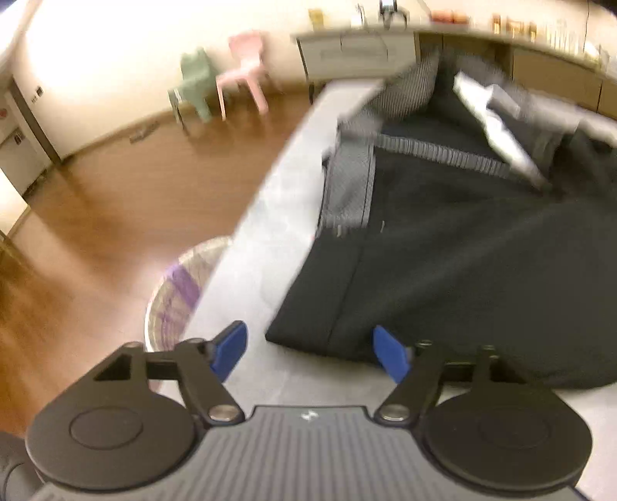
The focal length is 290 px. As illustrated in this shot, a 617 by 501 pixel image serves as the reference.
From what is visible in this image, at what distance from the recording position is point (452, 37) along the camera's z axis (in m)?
1.049

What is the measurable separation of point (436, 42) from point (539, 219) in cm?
156.0

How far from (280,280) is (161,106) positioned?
260.6cm

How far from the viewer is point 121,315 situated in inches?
35.00

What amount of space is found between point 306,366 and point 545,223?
22.5cm

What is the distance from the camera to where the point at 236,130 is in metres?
1.503

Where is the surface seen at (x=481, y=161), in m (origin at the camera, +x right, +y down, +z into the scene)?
(0.168, -0.102, 0.238)

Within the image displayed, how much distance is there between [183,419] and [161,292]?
0.494 m

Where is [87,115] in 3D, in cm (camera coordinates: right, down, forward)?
(-241.3, -160.9, 211.7)

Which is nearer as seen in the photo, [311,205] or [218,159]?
[311,205]

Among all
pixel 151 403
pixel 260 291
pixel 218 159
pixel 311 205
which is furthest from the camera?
pixel 218 159

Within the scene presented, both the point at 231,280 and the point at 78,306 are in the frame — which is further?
the point at 78,306

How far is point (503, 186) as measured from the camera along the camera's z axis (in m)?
0.222

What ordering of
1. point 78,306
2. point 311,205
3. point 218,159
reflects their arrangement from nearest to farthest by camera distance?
point 311,205 → point 78,306 → point 218,159

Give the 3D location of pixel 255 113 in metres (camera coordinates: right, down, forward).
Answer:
(-0.340, -0.934, 1.595)

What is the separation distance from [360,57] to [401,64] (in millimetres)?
202

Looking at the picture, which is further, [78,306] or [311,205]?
[78,306]

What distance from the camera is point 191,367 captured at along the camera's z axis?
74 millimetres

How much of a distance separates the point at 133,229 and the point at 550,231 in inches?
57.00

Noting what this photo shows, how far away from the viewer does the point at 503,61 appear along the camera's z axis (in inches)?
37.09

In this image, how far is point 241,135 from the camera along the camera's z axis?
4.744ft

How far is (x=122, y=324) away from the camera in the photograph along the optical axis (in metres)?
0.864

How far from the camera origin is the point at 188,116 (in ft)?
6.296
